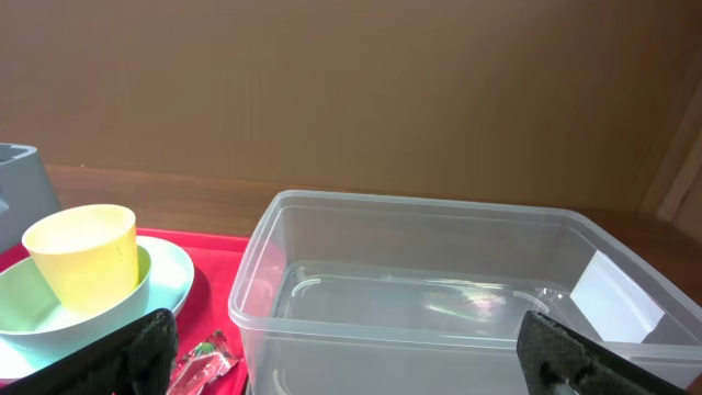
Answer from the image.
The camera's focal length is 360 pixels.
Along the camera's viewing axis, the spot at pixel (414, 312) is 356 mm out.
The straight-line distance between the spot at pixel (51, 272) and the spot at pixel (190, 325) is 114 mm.
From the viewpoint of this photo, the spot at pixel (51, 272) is 270 mm away.
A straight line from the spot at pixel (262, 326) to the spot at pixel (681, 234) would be 691 mm long.
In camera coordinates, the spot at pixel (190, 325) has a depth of 317 mm.
